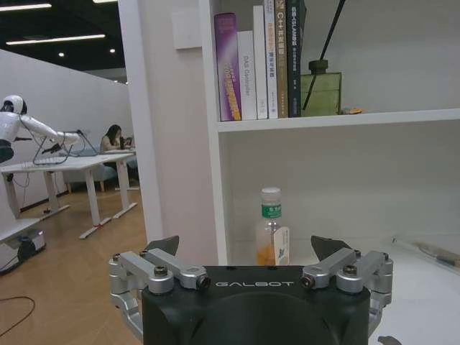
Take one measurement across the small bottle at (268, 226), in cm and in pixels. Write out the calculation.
Actual size ≈ 4.9 cm
Endpoints: (256, 226), (280, 226)
Size in the image = 280 − 256 = 24 px
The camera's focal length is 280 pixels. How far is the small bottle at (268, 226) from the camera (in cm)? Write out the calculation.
Depth = focal length × actual size ÷ size in the image = 280 × 4.9 ÷ 24 = 57.2 cm
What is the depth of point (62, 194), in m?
4.739
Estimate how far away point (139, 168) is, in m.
0.800
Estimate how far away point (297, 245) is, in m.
0.777
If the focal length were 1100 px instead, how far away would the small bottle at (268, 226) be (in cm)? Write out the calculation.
Depth = focal length × actual size ÷ size in the image = 1100 × 4.9 ÷ 24 = 224.6 cm
